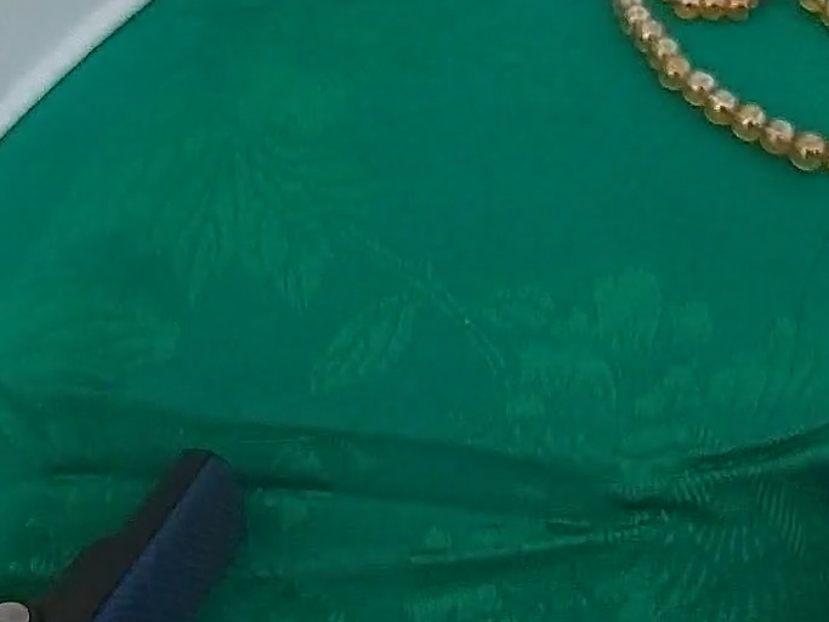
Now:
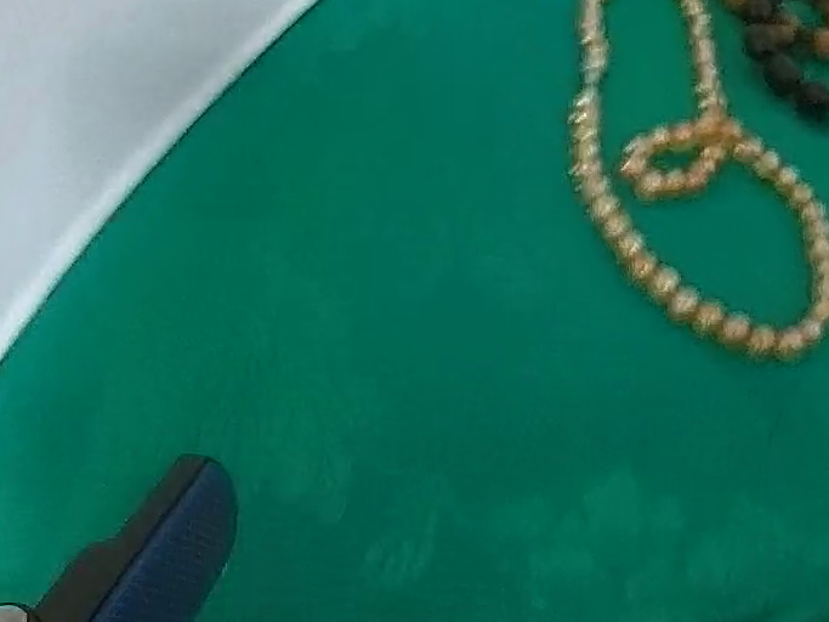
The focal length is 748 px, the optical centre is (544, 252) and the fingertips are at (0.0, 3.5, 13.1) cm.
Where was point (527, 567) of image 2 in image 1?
[518, 364]
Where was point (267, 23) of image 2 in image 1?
out of view
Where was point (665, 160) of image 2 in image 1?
out of view
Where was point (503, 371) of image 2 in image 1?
[512, 155]
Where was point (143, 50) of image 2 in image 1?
out of view
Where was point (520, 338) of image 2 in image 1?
[535, 126]
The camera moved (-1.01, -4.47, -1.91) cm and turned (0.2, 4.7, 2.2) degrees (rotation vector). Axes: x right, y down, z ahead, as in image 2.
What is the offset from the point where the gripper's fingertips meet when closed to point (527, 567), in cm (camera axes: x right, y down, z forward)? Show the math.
In image 1: (518, 364)
Lens distortion: too large to triangulate
Estimated depth: about 14.1 cm
Right of the camera: about -0.3 cm
Down from the camera: about 6.3 cm
Offset = (right, down, depth) - fingertips = (-0.3, 6.3, 14.1) - (0.0, 3.5, 13.1) = (-0.3, 2.8, 1.0) cm
Is that point where the fingertips would close? no
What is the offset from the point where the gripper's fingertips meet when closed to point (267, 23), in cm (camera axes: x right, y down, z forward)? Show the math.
In image 1: out of view, so can't triangulate
Estimated depth: about 21.6 cm
Right of the camera: about -8.7 cm
Down from the camera: about -7.2 cm
Offset = (right, down, depth) - fingertips = (-8.7, -7.2, 21.6) - (0.0, 3.5, 13.1) = (-8.7, -10.7, 8.5) cm
Is that point where the fingertips would close? no
